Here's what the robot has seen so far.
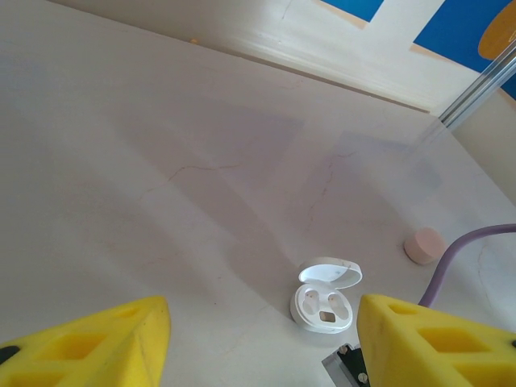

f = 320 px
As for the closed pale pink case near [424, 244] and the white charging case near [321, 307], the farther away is the closed pale pink case.
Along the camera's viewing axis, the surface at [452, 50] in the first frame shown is 0.70 m out.
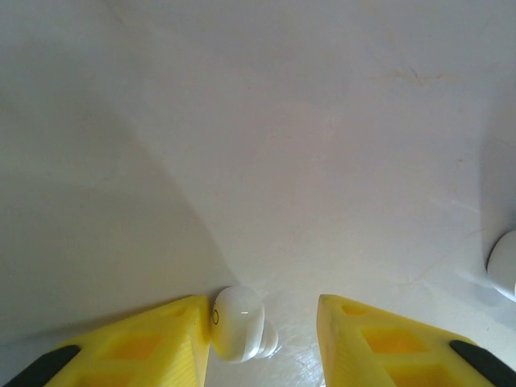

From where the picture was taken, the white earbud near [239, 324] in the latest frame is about 0.09 m away.
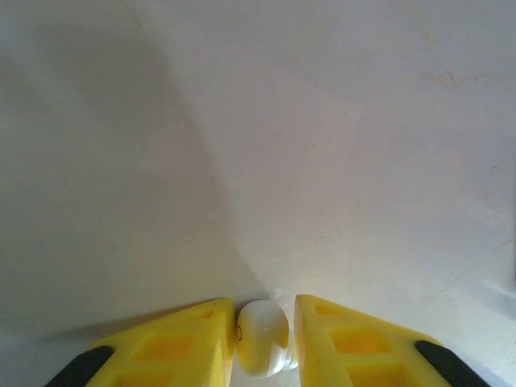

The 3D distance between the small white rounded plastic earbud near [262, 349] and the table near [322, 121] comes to 0.06 m.
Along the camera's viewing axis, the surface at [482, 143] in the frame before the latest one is 0.14 m out.
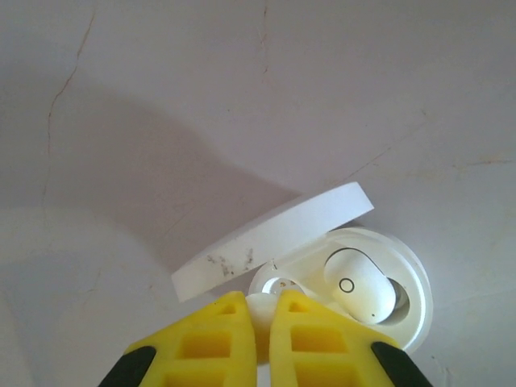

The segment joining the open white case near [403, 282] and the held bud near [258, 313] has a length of 0.04 m.
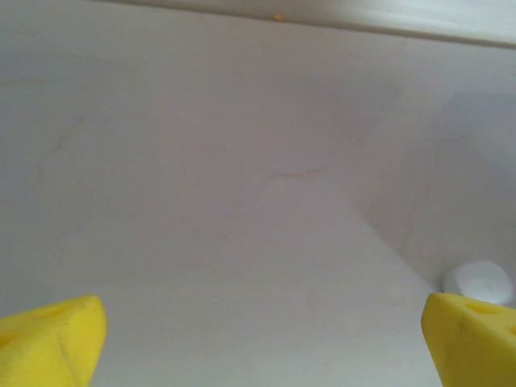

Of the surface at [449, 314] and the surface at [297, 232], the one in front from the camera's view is the surface at [449, 314].
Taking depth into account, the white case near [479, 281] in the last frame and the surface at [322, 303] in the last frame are 0.15 m apart.
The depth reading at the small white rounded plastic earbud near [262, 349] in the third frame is 0.08 m.
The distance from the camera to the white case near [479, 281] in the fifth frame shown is 0.28 m.
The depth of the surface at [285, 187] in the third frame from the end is 0.09 m.
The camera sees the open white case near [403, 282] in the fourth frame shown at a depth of 0.08 m.
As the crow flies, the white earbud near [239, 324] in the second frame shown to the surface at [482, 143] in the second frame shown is 0.14 m.
